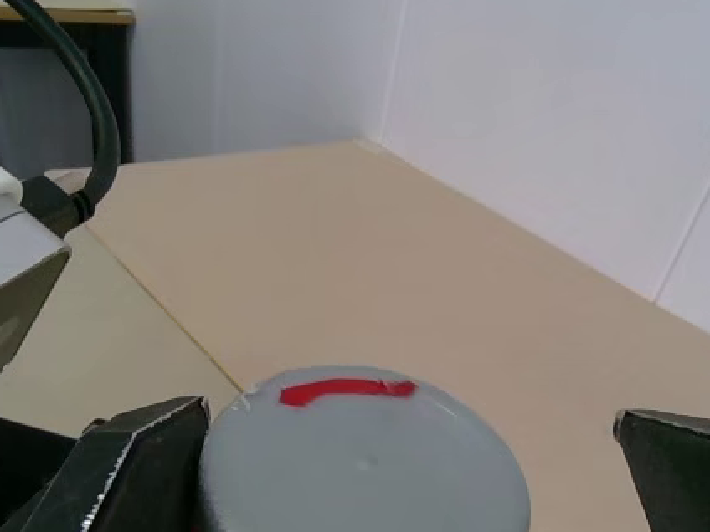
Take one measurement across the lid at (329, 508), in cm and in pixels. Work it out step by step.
Real span: about 4.1 cm
Edge pixels: (203, 508), (528, 508)
Apparent span = 528 - 203 = 325 px
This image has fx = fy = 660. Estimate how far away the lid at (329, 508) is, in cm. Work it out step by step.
Depth = focal length * real span / apparent span = 660 * 4.1 / 325 = 8.3 cm
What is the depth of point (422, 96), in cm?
77.9
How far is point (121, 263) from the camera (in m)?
0.518
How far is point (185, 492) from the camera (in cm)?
8.1
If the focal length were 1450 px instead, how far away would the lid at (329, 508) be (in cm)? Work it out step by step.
Depth = focal length * real span / apparent span = 1450 * 4.1 / 325 = 18.3 cm
